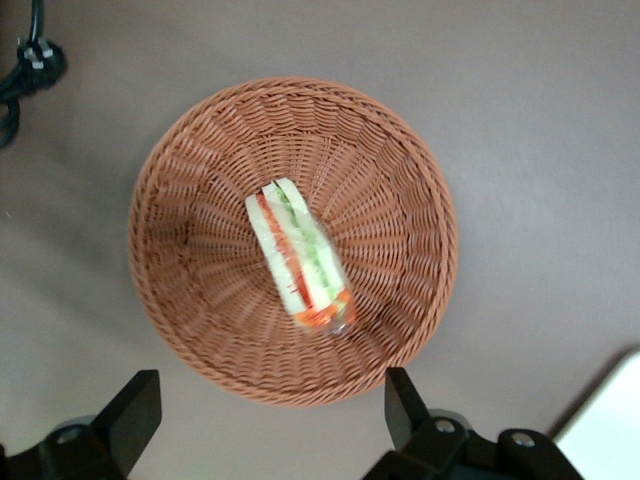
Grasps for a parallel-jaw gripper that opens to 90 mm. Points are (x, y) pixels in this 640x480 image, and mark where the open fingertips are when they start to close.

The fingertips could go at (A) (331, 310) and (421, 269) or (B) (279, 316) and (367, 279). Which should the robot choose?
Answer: B

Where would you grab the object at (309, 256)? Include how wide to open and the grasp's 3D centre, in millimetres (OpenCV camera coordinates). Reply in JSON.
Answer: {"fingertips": [[280, 320], [345, 240]], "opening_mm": 81, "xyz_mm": [-8, 28, 297]}

